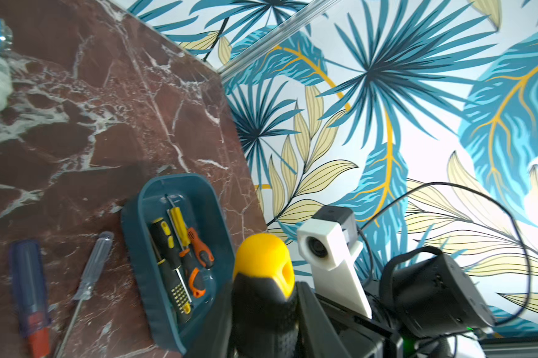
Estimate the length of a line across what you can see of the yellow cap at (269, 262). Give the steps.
Physical span: about 2.1 cm
Endpoints: (238, 249), (293, 272)
Span in pixels = sqrt((293 - 238)^2 + (272 - 249)^2) = 60 px
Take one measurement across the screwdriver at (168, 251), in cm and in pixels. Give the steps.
Physical span: about 13.8 cm
Endpoints: (155, 219), (190, 300)
Span in pixels = sqrt((190 - 155)^2 + (300 - 219)^2) = 88 px
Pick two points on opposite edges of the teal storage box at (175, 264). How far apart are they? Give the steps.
Physical span: about 16.8 cm
Endpoints: (135, 276), (232, 248)
Span in pixels = sqrt((232 - 135)^2 + (276 - 248)^2) = 101 px
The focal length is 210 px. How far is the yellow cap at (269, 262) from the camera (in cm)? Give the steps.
Distance from the camera = focal length * physical span / span in pixels = 210 * 2.1 / 60 = 7.3 cm
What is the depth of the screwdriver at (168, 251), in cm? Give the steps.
Distance from the camera = focal length * physical span / span in pixels = 210 * 13.8 / 88 = 32.9 cm
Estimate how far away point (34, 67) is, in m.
0.274
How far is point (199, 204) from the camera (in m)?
0.422
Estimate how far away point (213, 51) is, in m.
0.709
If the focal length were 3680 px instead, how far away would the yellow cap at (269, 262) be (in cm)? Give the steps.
Distance from the camera = focal length * physical span / span in pixels = 3680 * 2.1 / 60 = 128.8 cm
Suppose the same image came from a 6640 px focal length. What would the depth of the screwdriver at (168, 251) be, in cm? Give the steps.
Distance from the camera = focal length * physical span / span in pixels = 6640 * 13.8 / 88 = 1041.3 cm
